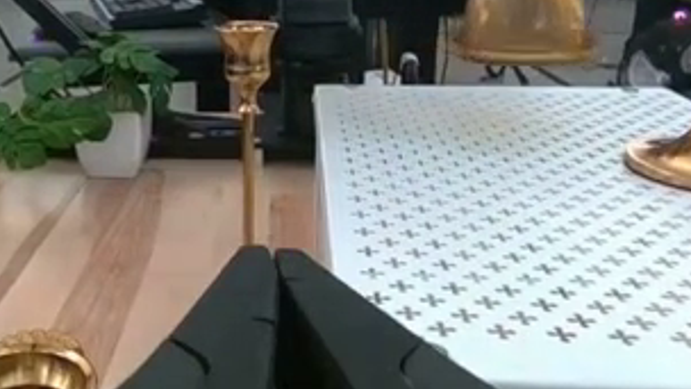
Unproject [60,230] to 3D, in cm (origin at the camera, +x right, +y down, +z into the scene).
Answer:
(-23.0, 3.0, 56.7)

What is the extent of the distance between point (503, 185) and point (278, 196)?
14.05 inches

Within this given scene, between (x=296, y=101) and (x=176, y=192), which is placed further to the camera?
(x=296, y=101)

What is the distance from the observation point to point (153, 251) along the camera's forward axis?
0.544 m

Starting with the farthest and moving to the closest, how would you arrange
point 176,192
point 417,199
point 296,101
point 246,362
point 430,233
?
point 296,101
point 176,192
point 417,199
point 430,233
point 246,362

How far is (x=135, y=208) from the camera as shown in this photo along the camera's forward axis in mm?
614

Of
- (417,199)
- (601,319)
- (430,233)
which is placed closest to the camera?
(601,319)

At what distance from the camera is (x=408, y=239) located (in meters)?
0.271

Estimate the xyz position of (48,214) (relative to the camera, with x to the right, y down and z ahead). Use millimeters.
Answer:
(-251, 18, 593)

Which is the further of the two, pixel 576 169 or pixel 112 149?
pixel 112 149

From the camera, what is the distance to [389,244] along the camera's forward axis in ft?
0.872

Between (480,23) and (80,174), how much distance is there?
454mm

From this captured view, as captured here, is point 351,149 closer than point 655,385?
No

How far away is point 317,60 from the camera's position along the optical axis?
2.325 ft

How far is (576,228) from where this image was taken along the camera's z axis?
28.8 cm

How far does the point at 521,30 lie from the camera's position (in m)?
0.357

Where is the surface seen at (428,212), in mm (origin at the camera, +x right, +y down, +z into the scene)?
(30, 7, 296)

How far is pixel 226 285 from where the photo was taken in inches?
3.47

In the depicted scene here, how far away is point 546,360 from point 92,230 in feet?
1.455

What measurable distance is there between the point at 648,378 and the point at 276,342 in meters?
0.149

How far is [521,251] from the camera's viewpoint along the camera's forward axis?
26.9cm

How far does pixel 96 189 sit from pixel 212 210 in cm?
11.6

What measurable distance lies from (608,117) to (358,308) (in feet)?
1.236
